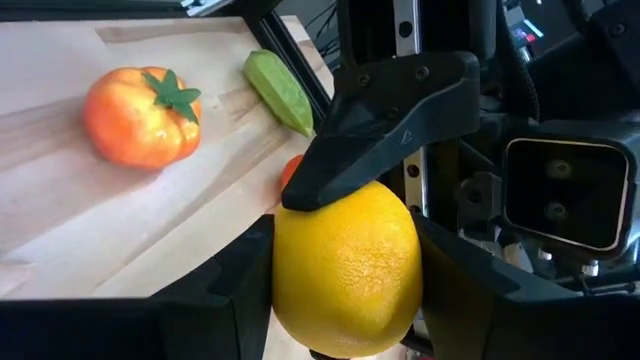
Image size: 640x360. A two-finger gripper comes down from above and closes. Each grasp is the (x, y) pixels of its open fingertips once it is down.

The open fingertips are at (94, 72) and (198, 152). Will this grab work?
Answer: Yes

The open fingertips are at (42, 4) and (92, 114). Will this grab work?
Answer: No

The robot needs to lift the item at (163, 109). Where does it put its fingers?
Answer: [[91, 75], [192, 161]]

